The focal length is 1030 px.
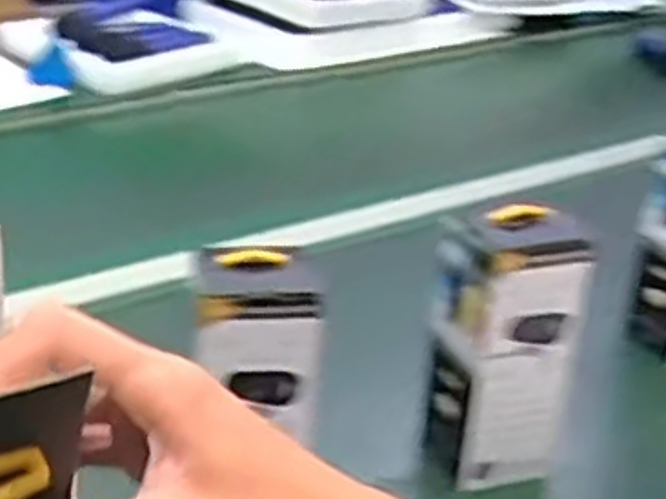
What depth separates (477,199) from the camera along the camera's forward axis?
129.0cm

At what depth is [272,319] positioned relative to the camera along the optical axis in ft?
2.038

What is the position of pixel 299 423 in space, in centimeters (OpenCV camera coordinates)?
(-2.2, 11.1, 66.0)

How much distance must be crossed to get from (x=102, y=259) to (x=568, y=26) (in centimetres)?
106.2

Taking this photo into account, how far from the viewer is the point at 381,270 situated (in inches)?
46.04

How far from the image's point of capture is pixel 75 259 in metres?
1.632

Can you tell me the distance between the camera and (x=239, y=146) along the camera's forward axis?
5.824ft

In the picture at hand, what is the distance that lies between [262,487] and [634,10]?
215.1 cm

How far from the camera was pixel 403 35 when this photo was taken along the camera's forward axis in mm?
1923

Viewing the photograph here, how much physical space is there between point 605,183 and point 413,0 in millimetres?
709

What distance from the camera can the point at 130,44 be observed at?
1.752 metres

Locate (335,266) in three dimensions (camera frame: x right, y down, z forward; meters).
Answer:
(0.001, 0.019, 1.163)

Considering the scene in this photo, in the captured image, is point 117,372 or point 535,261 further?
point 535,261

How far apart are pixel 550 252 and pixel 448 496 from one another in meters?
0.195

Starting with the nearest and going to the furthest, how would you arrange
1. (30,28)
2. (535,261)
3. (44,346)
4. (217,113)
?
(44,346) → (535,261) → (217,113) → (30,28)

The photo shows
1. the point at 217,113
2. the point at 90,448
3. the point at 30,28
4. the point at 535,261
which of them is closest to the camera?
the point at 90,448

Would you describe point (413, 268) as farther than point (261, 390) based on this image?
Yes

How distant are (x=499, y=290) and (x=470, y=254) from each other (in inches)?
1.51

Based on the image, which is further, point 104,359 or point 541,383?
point 541,383

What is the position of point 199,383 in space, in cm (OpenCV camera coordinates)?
(-4.7, 4.7, 35.7)

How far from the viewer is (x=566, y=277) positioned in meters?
0.723

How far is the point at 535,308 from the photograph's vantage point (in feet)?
2.387

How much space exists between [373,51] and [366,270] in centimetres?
81.0
